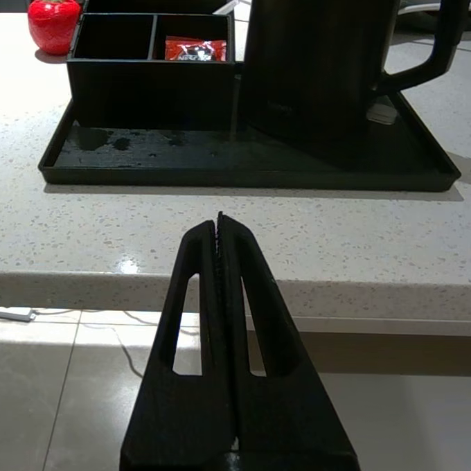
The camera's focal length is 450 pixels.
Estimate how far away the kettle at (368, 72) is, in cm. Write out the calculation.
Actual size ≈ 17.0 cm
Opposite edges: (242, 72), (445, 72)
Apparent size = 445 - 242 = 203 px
Depth = focal length * actual size / apparent size = 450 * 17.0 / 203 = 37.7 cm
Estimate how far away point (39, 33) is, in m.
0.57
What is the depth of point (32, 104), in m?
0.48
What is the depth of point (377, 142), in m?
0.40
